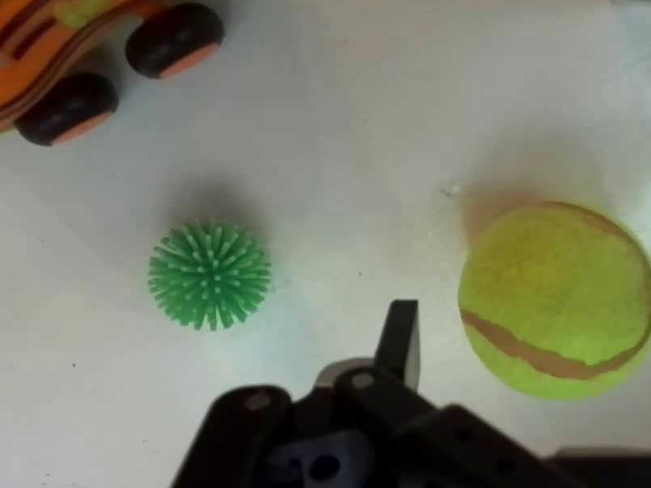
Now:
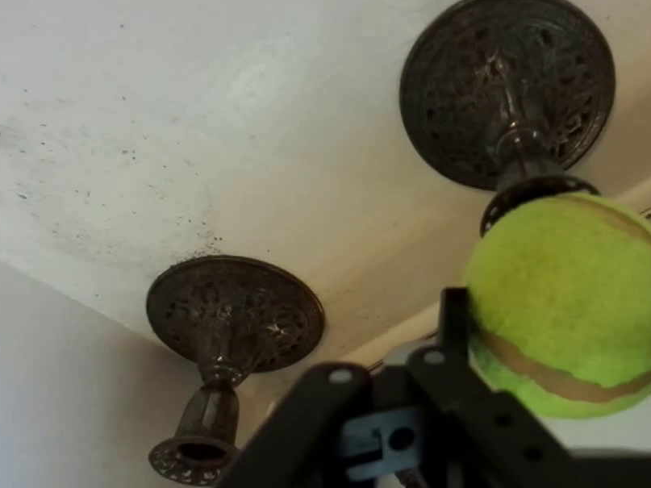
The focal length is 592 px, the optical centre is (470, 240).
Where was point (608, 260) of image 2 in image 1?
moved
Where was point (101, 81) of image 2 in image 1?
[114, 475]
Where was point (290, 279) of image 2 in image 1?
out of view
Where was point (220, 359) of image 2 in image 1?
out of view
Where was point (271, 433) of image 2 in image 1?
on the gripper
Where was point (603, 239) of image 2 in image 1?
moved
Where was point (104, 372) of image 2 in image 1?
out of view
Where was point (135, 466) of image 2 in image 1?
out of view
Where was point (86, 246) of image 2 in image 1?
out of view
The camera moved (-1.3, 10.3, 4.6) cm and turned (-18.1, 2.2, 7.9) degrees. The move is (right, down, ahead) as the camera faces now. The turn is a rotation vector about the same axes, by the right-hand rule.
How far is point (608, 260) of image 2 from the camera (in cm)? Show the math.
Match in image 1: it moved, so can't triangulate
Depth ≈ 15.2 cm
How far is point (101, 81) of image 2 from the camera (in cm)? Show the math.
Match in image 1: (114, 475)
Lens distortion: small
With the camera's turn undone = (114, 475) rotated by (18.1, -2.2, -7.9) degrees = (134, 324)
Disparity in y = 324 - 81 = 243 px
Pixels from centre = 324 - 240 = 84 px
Depth = (focal length * move down - pixels from centre * move ahead) / disparity = (592 * 10.3 - 84 * 4.6) / 243 = (6097.6 - 386.4) / 243 = 5711.2 / 243 = 23.5 cm
